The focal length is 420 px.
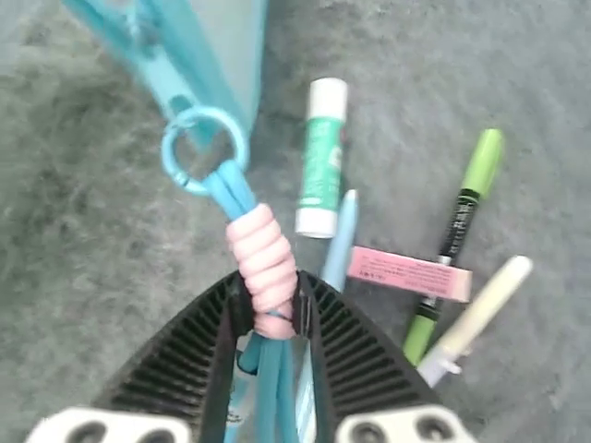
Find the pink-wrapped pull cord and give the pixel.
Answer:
[263, 254]

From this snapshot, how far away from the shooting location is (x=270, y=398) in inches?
5.20

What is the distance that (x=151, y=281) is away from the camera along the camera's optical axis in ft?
0.650

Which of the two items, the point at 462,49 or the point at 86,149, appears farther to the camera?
the point at 462,49

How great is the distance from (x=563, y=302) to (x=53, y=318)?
268 millimetres

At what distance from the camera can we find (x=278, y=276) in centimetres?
13.0

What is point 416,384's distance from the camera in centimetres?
8.7

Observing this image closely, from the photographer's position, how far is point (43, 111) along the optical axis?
0.198 metres

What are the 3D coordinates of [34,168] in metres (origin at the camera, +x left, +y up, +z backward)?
(0.125, 0.025, -0.194)

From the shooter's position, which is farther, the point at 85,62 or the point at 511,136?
the point at 511,136

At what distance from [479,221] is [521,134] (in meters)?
0.062

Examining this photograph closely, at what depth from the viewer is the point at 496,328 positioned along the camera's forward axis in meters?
0.231

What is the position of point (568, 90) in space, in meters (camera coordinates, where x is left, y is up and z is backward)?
(-0.166, 0.083, -0.263)

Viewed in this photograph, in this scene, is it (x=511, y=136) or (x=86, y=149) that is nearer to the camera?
(x=86, y=149)

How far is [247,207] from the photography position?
0.428 feet

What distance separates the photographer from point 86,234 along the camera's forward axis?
195 millimetres

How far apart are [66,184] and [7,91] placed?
0.171 ft

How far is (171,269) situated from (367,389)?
138mm
